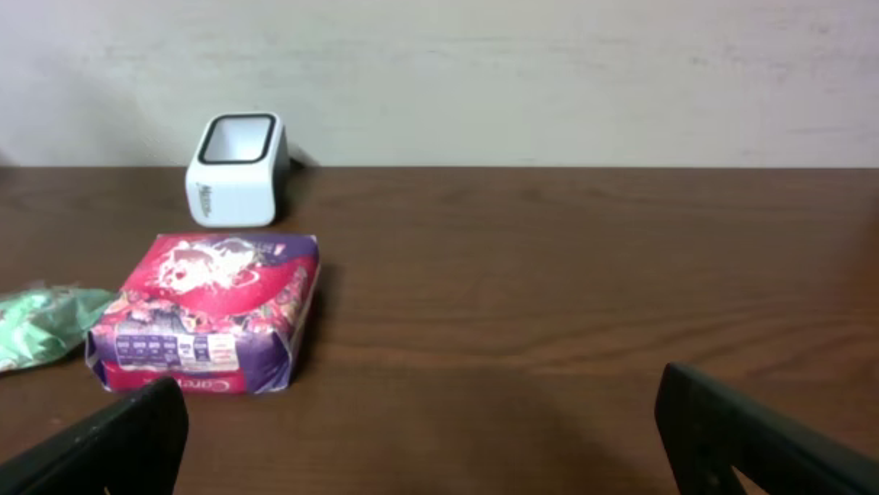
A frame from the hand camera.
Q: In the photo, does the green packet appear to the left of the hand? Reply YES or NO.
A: YES
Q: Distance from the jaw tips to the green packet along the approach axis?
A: about 17.9 centimeters
